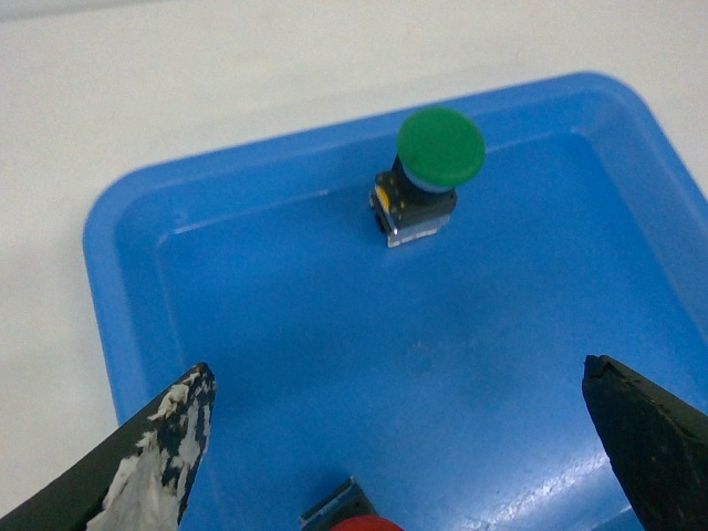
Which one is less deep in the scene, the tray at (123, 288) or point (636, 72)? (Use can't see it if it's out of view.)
The tray at (123, 288)
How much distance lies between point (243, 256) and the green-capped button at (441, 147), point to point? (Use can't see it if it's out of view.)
0.116 m
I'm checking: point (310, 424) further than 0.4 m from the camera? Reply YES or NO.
NO
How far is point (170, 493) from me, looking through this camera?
0.080 m
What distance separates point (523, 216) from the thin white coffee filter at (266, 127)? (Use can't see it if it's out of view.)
can't see it
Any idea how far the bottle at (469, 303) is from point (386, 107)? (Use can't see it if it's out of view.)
can't see it
